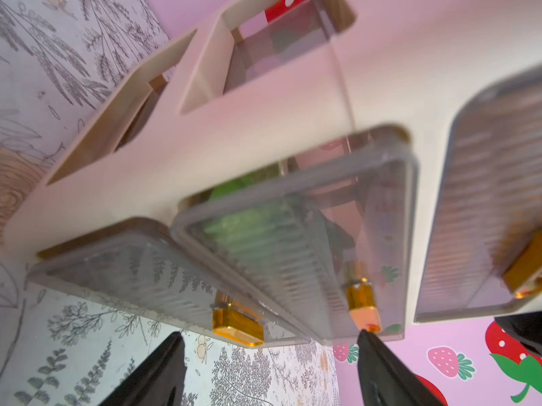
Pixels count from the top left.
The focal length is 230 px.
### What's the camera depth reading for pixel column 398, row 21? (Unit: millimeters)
50 mm

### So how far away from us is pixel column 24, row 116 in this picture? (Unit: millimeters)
117 mm

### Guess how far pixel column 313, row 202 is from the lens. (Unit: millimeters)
62 mm

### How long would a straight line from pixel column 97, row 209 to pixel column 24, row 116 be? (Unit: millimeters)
95 mm

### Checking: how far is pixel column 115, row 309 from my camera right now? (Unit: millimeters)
125 mm

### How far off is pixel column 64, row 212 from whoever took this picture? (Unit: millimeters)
74 mm

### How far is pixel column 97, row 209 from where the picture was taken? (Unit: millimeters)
70 mm

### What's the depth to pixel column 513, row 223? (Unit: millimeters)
73 mm

